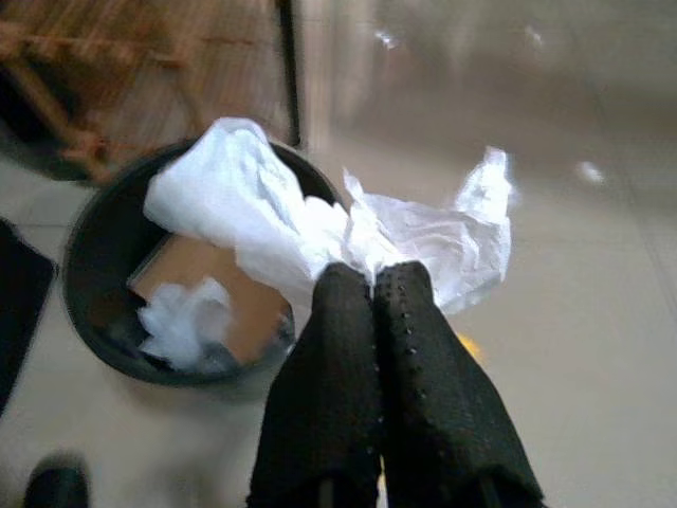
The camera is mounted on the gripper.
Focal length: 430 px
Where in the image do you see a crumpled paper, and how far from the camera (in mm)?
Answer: (318, 227), 109mm
